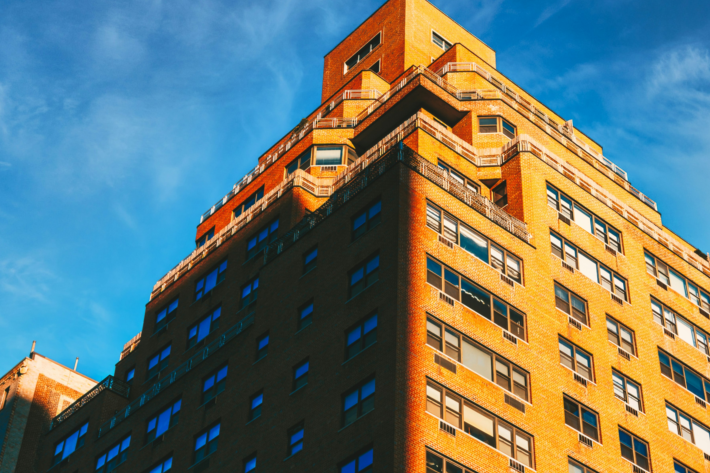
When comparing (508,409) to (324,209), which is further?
(324,209)

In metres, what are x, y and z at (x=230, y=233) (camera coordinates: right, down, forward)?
(-7.40, -0.16, 69.88)

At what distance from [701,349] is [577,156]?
14.4 meters

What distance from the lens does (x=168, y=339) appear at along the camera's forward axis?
228 feet

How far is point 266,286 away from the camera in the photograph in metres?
61.2

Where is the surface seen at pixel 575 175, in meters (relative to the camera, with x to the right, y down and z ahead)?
(12.64, -3.49, 66.23)

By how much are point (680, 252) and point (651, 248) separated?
10.5 feet

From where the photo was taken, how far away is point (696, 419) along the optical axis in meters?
60.4

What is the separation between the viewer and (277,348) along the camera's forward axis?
5697 cm

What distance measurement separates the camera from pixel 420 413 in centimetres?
4715

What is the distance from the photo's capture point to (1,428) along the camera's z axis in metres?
78.0

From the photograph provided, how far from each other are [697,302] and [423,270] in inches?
898

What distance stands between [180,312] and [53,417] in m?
16.2

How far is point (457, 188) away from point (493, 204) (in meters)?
2.58

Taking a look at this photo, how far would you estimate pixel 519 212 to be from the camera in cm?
6155

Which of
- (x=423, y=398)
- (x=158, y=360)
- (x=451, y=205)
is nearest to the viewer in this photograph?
(x=423, y=398)

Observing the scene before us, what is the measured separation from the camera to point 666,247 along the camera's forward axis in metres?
67.9

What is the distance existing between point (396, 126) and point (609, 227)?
15.3 m

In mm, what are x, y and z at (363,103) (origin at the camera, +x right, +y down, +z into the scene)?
(538, -8828, 77096)

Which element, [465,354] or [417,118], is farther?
[417,118]

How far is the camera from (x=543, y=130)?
238 ft

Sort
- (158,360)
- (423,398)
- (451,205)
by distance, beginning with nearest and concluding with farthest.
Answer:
(423,398), (451,205), (158,360)

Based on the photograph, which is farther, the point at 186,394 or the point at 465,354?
the point at 186,394
